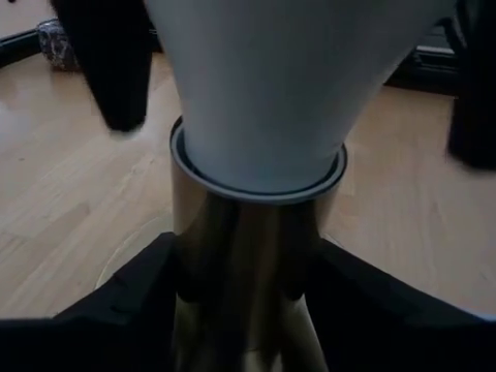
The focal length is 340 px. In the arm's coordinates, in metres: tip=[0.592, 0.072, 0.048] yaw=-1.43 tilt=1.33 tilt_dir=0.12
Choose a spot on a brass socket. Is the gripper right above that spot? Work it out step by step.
Brass socket: at (248, 269)
Where the gripper would land: (233, 288)
Offset right in the image ~ -0.002 m
Offset up in the image ~ -0.028 m, after correcting for the viewing angle (in raw pixels, the point is above the landing spot)
Image right, in the arm's axes = (cos(yaw), sin(yaw)) = (cos(-1.43), sin(-1.43)) = (0.140, -0.990)
Image up, in the arm's axes = (-sin(yaw), cos(yaw)) = (0.990, 0.140)
Move = offset right * image right + offset up * image up = -0.002 * (0.140, -0.990) + (-0.028) * (0.990, 0.140) = (-0.028, -0.002) m
Target = tip + move = (0.592, 0.072) + (-0.028, -0.002) = (0.564, 0.070) m
Length of the move = sqrt((-0.028)**2 + (-0.002)**2) = 0.028 m
Lined up (within 0.02 m)? 0.028 >= 0.02, so no
